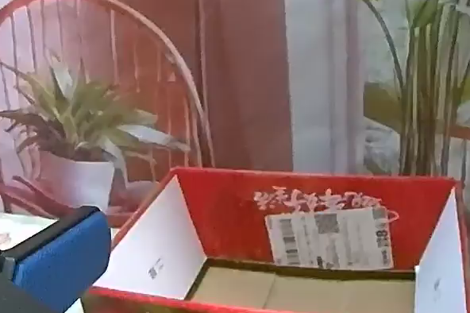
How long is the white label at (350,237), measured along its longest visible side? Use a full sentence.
In the real world, the longest dimension of the white label at (350,237) is about 0.129 m.

